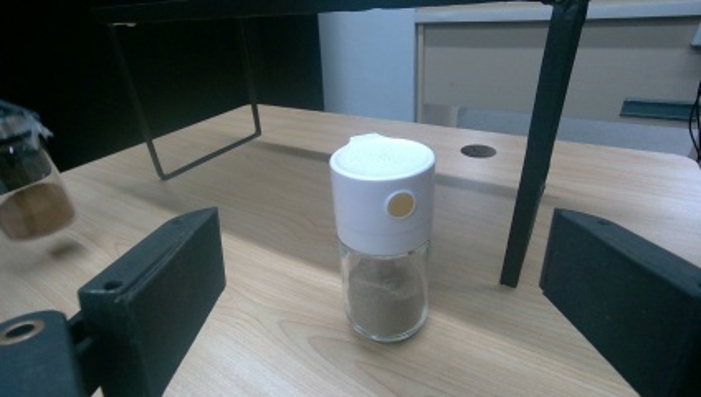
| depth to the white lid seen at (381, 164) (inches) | 8.4 |
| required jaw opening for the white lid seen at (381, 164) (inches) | 2.3 |
